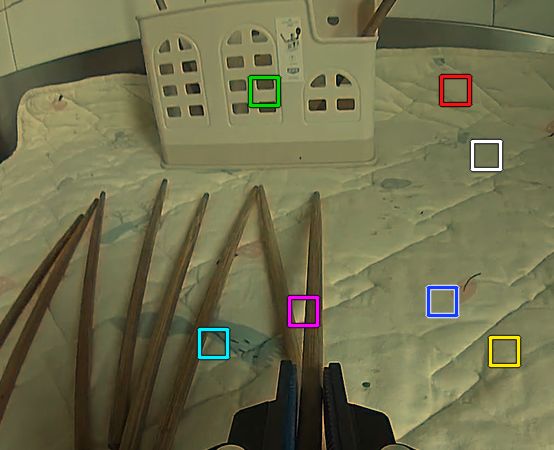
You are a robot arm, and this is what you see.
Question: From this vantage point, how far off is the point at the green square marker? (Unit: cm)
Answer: 32.3 cm

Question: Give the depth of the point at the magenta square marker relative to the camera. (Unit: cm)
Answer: 20.2 cm

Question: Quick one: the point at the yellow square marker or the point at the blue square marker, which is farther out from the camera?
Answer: The point at the blue square marker

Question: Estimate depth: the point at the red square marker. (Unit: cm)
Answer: 41.3 cm

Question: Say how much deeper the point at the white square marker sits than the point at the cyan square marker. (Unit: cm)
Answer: 15.7 cm

